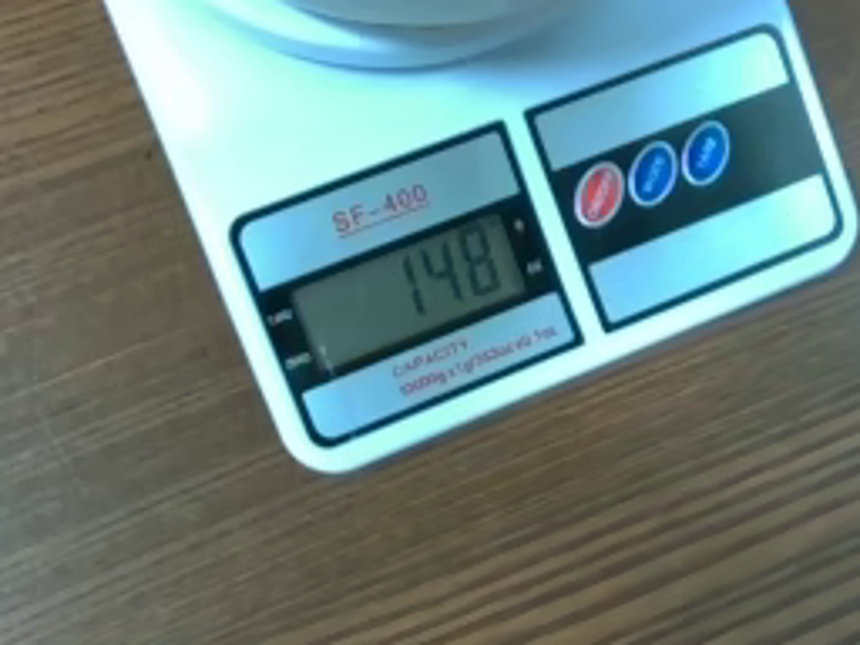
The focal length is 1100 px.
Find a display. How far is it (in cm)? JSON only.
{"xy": [441, 280], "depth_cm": 25.2}
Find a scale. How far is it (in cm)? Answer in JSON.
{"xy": [492, 216], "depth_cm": 25.3}
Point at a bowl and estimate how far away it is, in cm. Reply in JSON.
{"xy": [418, 1], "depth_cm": 18.5}
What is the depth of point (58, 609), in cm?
25.2
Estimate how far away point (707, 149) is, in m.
0.262
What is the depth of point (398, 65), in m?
0.245
